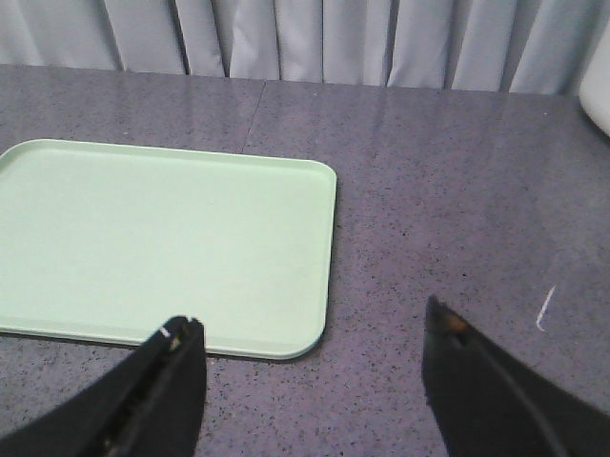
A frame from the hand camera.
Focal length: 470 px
1. What's the depth of the spot at pixel x=116, y=196 in this frame, in millimeters? Number only.
491
2. Using depth, how far is the spot at pixel x=239, y=349 from the spot at pixel x=116, y=196, in millimeters? Number only.
239
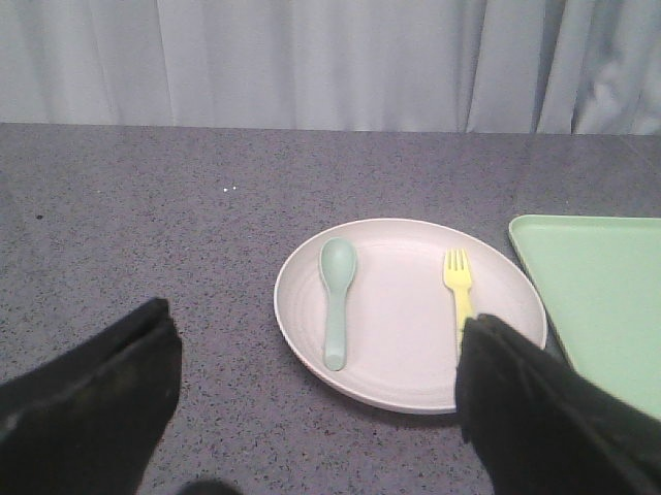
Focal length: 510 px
3. What's the depth of the spot at pixel x=609, y=380 in this frame, in millimeters? Number only.
393
4. Using depth, how far is the spot at pixel x=510, y=306 from the spot at pixel x=122, y=232, in millimeters? Number only.
397
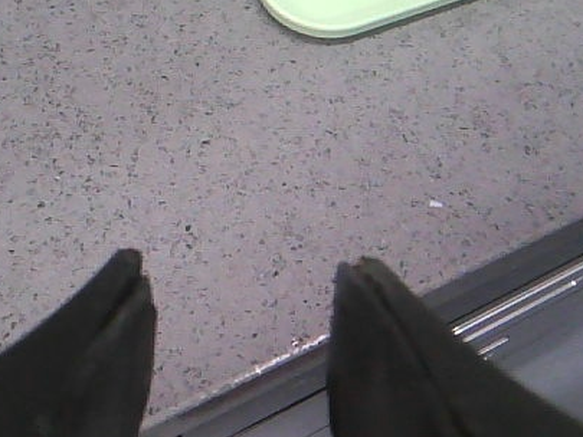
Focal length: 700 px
5. What's the depth of the spot at pixel x=277, y=15 in this frame, in millimeters? Number only.
326
6. Using depth, how far is the spot at pixel x=160, y=196 from the spot at pixel x=77, y=65, in millimeters? Number only.
79
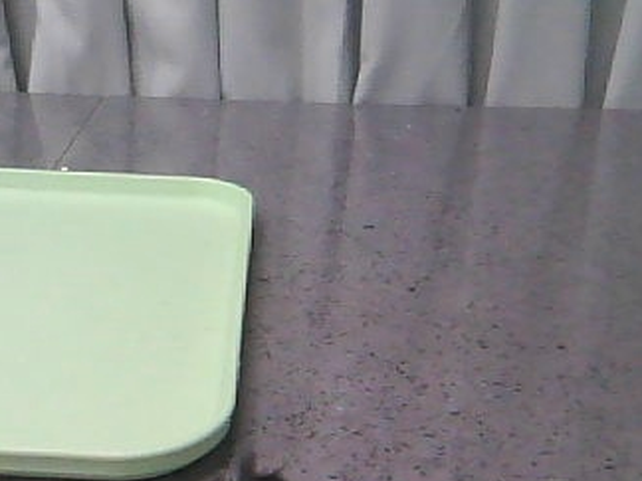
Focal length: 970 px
7. What's the depth of the spot at pixel x=119, y=430 in this frame, in millimeters? Number only.
298
8. Using depth, how far is the spot at pixel x=119, y=430 from the spot at pixel x=619, y=341, in millimeters? Number only.
199
